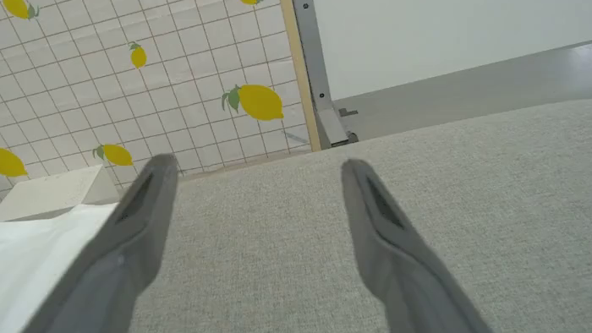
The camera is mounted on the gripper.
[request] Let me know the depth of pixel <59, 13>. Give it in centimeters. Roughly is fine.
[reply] ~70 cm
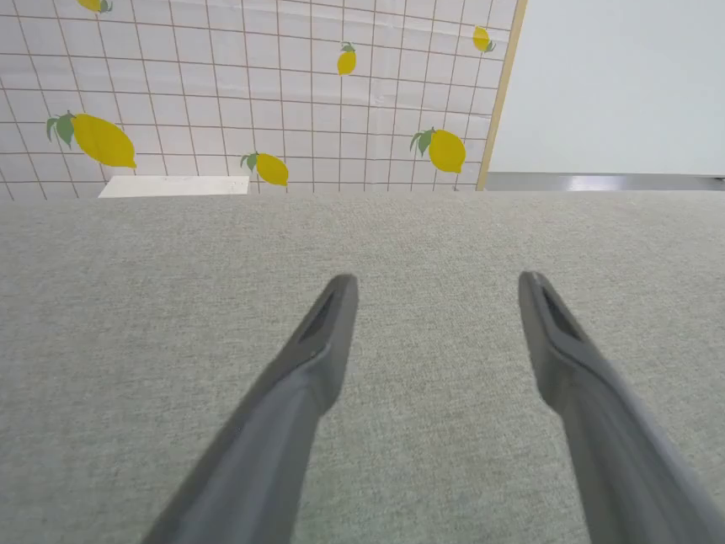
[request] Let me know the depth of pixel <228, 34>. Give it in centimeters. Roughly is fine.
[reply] ~65 cm
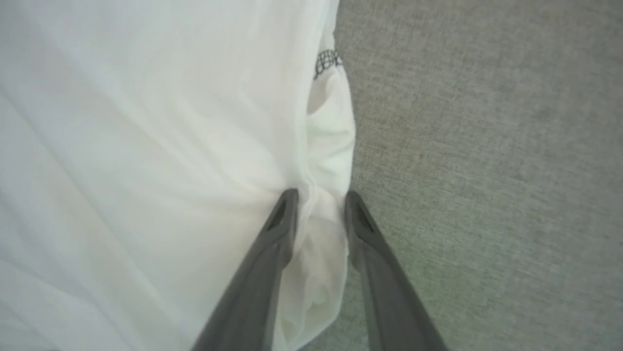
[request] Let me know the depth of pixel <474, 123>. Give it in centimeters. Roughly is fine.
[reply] ~9 cm
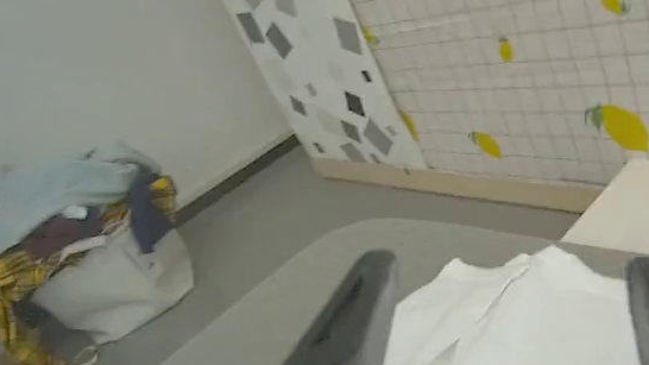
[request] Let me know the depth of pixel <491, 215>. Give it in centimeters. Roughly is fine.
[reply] ~128 cm
